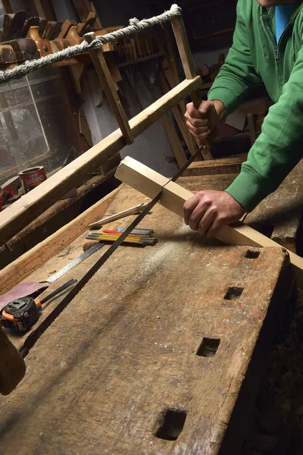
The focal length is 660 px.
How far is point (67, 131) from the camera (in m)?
2.398
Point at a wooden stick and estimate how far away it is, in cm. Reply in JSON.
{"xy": [188, 68], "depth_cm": 156.5}
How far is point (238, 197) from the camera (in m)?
1.306
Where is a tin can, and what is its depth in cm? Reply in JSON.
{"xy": [32, 177], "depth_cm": 183.2}
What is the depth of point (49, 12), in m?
2.376
